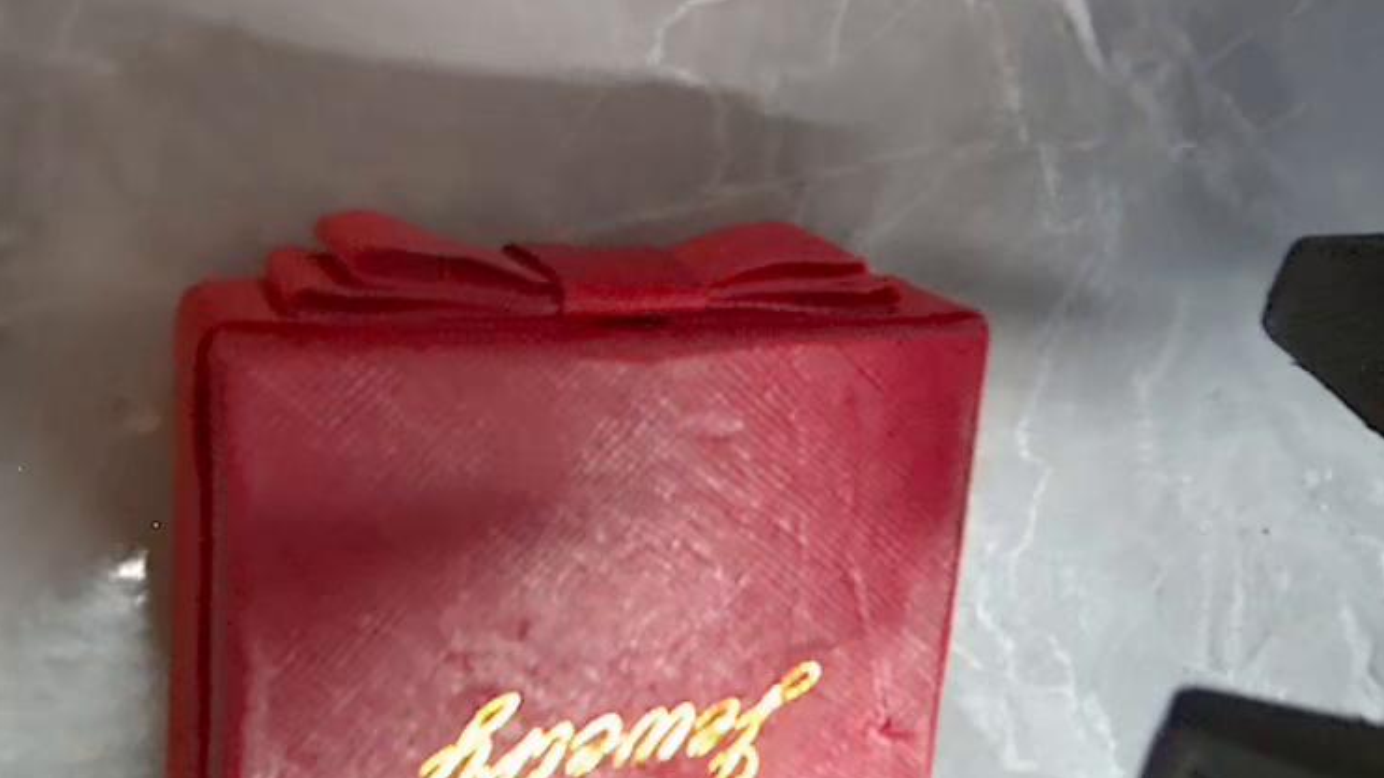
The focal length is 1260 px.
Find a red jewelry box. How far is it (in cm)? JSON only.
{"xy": [569, 497], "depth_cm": 12.1}
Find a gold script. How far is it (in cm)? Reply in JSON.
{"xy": [668, 730], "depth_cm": 13.1}
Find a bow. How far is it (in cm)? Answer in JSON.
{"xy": [370, 271], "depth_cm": 11.8}
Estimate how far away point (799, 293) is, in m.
0.13
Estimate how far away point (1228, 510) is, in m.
0.22
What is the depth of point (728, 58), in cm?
16.1
